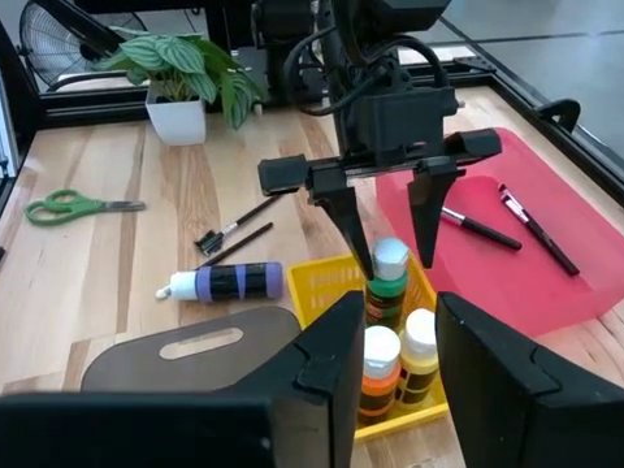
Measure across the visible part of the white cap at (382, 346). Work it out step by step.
Real span ≈ 3.1 cm
Endpoints: (382, 326), (382, 377)
Span in pixels = 377 - 326 = 51 px
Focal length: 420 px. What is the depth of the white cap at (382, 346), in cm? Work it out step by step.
Depth = focal length · real span / span in pixels = 420 · 3.1 / 51 = 25.5 cm
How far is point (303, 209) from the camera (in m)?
0.51
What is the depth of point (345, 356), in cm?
7.0
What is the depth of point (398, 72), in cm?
29.8
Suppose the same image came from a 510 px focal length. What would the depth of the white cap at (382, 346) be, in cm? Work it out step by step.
Depth = focal length · real span / span in pixels = 510 · 3.1 / 51 = 31.0 cm
